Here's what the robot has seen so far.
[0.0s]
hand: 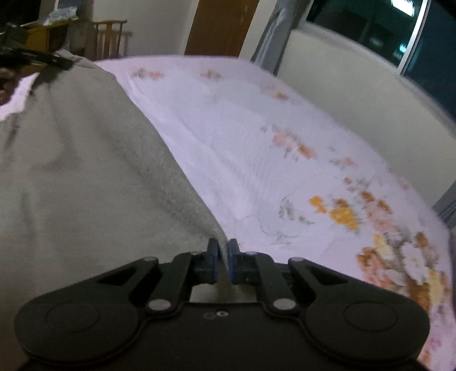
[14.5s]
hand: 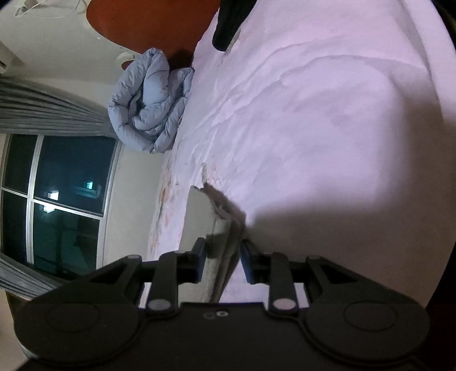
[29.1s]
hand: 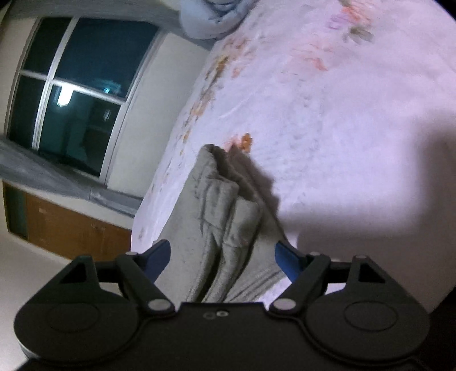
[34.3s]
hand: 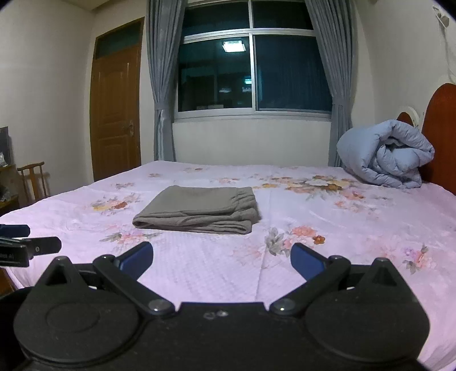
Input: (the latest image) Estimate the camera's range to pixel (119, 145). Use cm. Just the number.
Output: 218
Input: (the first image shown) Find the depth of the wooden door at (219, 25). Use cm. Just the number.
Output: 155
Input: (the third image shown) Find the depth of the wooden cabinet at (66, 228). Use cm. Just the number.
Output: 191
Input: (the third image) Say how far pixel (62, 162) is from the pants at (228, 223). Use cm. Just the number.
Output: 226
